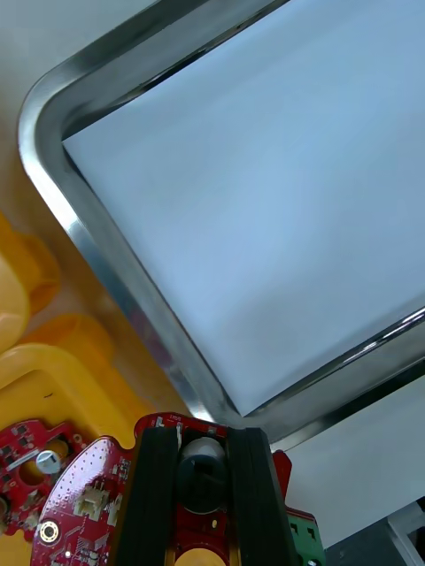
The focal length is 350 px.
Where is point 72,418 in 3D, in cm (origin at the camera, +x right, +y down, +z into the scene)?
(-9.3, 10.2, 24.4)

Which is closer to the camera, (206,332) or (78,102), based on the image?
(78,102)

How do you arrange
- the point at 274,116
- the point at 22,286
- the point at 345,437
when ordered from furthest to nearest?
the point at 345,437 → the point at 274,116 → the point at 22,286

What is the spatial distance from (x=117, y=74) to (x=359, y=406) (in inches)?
9.53

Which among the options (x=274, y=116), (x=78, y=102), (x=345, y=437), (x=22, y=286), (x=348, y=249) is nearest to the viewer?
(x=22, y=286)

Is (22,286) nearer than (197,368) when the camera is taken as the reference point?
Yes

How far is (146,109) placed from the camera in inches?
8.00

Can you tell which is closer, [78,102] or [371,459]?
[78,102]

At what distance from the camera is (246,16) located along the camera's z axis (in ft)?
0.627

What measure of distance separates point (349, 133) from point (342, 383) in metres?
0.161

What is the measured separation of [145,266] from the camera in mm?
221

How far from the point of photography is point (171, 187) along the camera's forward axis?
0.213 m

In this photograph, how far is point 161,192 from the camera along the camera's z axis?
0.699 ft

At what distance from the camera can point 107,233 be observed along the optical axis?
0.202 m

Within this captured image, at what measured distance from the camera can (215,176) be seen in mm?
213

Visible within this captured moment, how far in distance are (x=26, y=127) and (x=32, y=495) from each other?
0.244 meters

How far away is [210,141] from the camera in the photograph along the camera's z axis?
20.9 cm

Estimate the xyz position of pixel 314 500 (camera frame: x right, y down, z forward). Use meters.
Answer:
(0.088, 0.179, 0.273)

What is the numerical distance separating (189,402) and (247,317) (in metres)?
0.066

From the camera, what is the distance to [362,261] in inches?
9.08

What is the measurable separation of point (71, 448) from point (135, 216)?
0.168m

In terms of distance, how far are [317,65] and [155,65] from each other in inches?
3.75

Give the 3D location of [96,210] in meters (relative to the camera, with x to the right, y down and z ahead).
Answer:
(-0.063, -0.037, 0.203)
